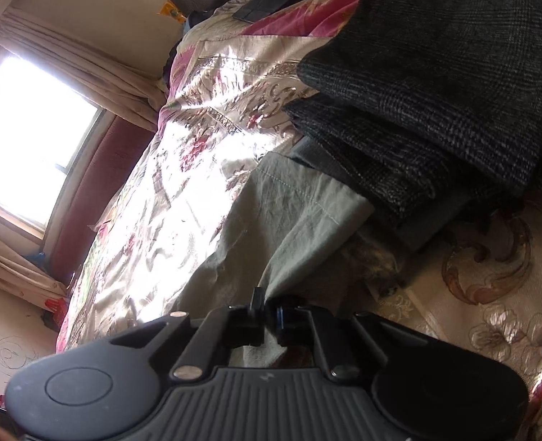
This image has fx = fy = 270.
Q: Give the range difference of the spot at x=58, y=262 relative to the spot at x=420, y=65. In cm, please. A rough figure will do. Say it as you would aloud.
A: One hundred seventy-three centimetres
Q: What depth does the camera see the spot at x=230, y=182 at in cm? A rough figure will do. Say it as you would aloud.
A: Twenty-nine centimetres
Q: The spot at x=52, y=313 or the spot at x=395, y=71: which one is nearer the camera?
A: The spot at x=395, y=71
Q: Please report the distance between the lens and the spot at x=152, y=340. In cm, please. A rough figure will do. Say it as you would aloud.
A: Seven centimetres
